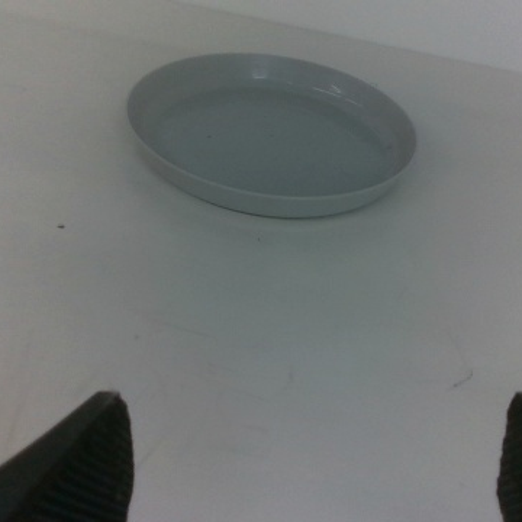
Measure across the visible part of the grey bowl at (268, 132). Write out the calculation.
Real span: about 17.8 cm
Opposite edges: (127, 115), (410, 156)
Span in the image = sqrt((410 - 127)^2 + (156 - 115)^2) = 286 px
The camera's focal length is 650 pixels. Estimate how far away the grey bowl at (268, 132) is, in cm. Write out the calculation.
Depth = focal length * real span / span in the image = 650 * 17.8 / 286 = 40.5 cm
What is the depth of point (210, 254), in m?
0.335
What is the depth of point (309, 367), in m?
0.284
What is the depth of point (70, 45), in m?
0.508
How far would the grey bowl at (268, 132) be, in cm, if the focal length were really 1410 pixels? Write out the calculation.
Depth = focal length * real span / span in the image = 1410 * 17.8 / 286 = 87.8 cm
